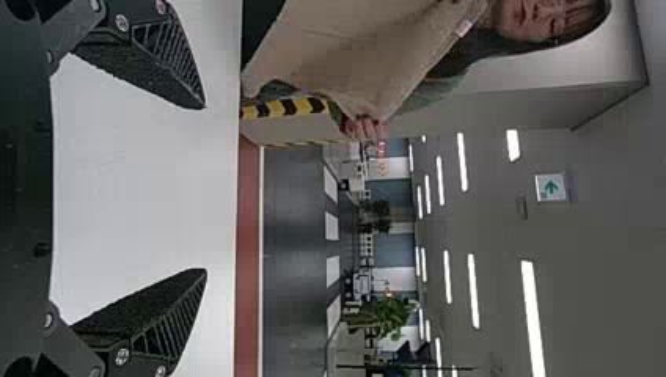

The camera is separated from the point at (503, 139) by 15 feet.
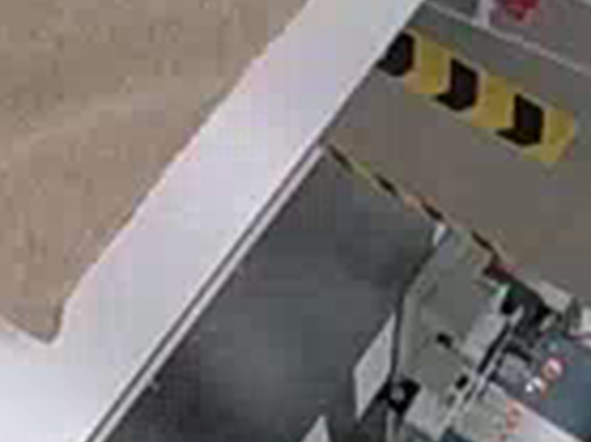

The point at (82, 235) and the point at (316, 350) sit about 16 feet from each other.
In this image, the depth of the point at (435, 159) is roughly 9 feet.
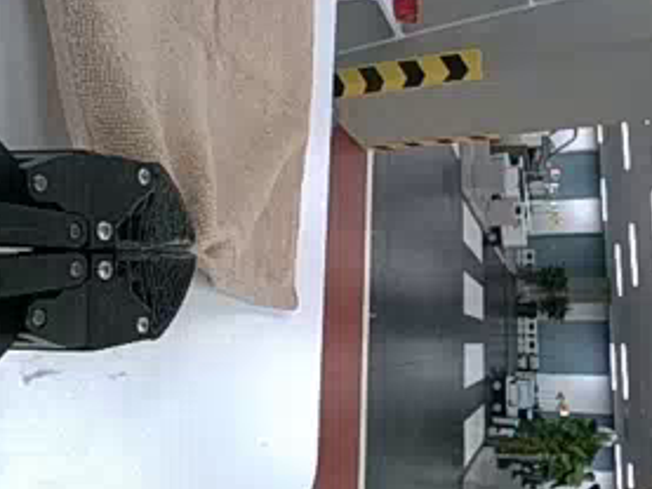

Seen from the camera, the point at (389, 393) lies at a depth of 12 feet.
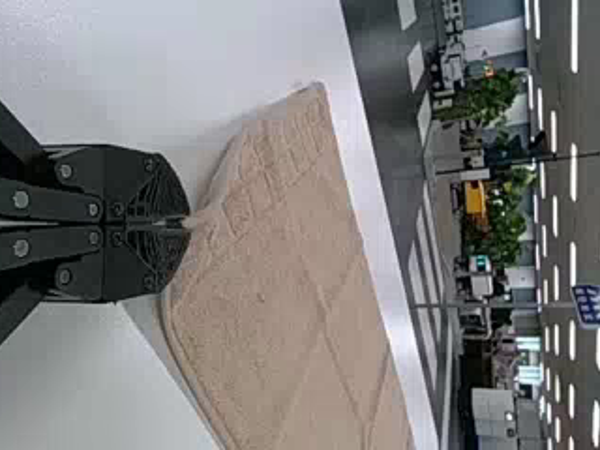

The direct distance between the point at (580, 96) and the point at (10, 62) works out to 29 feet.
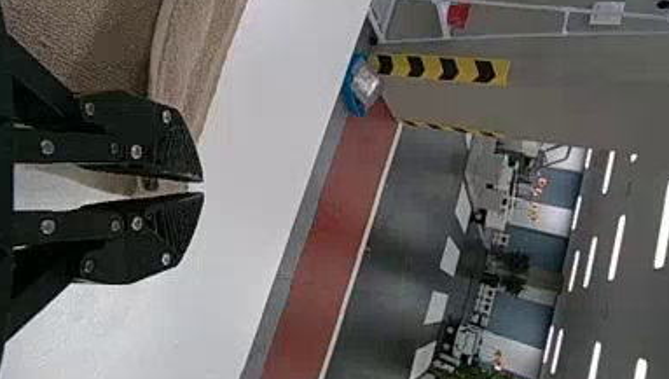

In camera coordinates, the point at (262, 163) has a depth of 1 foot.
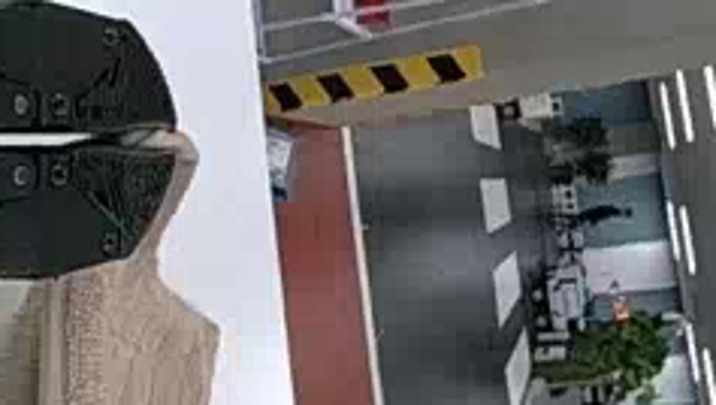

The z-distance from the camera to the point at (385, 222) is 12 feet.
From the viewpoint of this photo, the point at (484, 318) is 19 feet away.
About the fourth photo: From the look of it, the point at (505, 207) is 35 feet from the camera.
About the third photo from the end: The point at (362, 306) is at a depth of 2 feet.
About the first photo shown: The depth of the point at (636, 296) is 7 feet.
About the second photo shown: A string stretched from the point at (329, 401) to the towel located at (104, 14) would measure 21 feet.
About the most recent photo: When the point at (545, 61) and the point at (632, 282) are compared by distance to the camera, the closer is the point at (545, 61).
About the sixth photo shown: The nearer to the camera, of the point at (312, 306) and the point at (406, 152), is the point at (312, 306).
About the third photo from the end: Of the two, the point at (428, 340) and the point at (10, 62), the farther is the point at (428, 340).
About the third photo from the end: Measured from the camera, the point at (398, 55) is 18 feet away.
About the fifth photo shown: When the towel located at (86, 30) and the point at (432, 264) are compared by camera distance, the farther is the point at (432, 264).
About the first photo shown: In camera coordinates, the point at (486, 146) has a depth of 17 feet.
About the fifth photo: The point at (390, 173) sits 11 feet from the camera.
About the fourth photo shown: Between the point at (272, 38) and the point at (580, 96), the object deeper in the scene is the point at (580, 96).
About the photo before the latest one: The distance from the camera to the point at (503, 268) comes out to 44 feet.
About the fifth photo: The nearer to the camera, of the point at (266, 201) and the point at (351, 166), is the point at (266, 201).
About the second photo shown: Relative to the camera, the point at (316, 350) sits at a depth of 18 feet.
